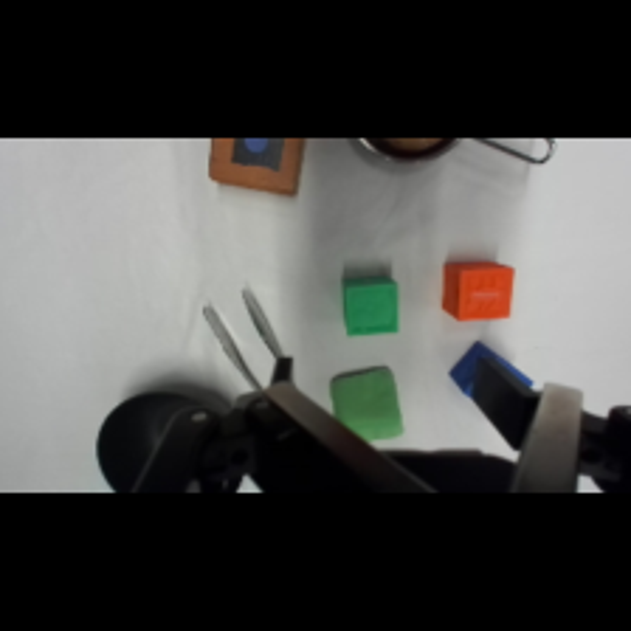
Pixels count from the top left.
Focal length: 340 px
Query: Camera's view: is leftward or rightward the way to push the red block at (477,291) so it ends up touching the green block at (370,302)?
Result: leftward
Query: To tow the red block at (477,291) toward the nearer side edge of the picture, do you pull it right?
Result: yes
